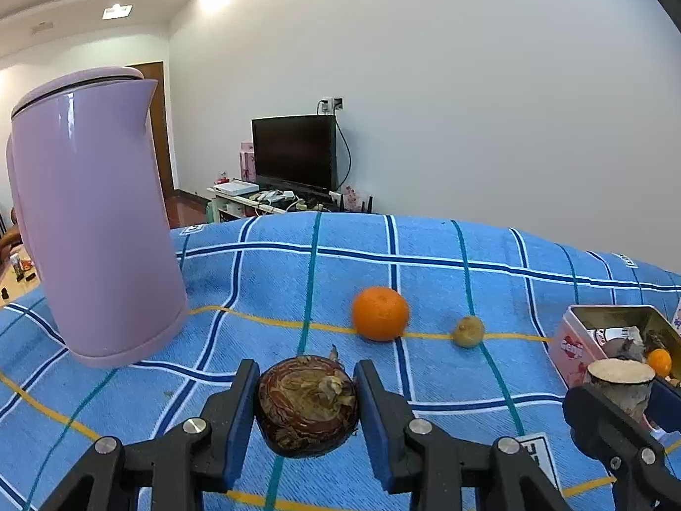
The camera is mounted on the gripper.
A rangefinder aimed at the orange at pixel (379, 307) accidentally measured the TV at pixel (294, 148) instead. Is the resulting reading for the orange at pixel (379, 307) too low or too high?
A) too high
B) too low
A) too high
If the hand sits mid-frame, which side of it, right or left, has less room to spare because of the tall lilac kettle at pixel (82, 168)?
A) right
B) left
B) left
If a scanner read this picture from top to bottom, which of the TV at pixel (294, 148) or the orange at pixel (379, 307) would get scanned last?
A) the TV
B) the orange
B) the orange
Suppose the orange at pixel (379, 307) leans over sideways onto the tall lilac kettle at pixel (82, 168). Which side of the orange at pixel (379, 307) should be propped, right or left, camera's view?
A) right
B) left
B) left
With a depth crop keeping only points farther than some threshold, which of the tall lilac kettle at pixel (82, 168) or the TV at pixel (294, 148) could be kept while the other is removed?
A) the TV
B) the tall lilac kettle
A) the TV
